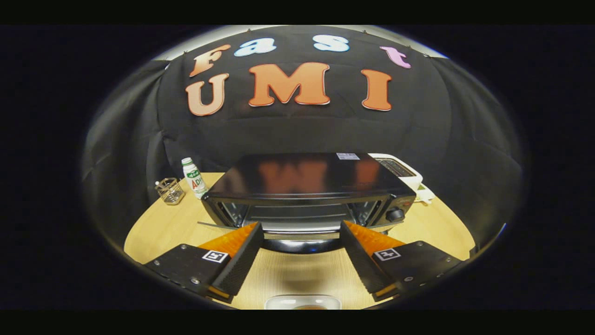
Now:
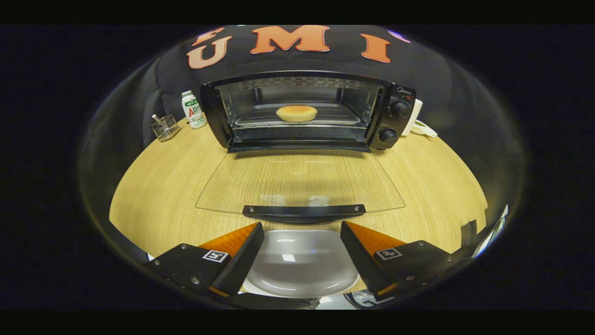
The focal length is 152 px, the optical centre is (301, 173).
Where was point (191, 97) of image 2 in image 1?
[192, 168]
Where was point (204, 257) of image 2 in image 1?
on the gripper
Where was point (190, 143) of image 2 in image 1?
[196, 220]
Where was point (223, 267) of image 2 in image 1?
on the gripper
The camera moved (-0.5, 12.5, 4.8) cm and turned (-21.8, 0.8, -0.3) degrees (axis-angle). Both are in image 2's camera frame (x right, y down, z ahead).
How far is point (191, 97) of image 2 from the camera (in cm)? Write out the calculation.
Same point in image 1: (192, 168)
Lens distortion: too large to triangulate
Depth ~ 34.7 cm
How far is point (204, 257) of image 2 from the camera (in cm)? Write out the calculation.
Same point in image 1: it moves with the camera, so can't triangulate
Depth ~ 6.7 cm
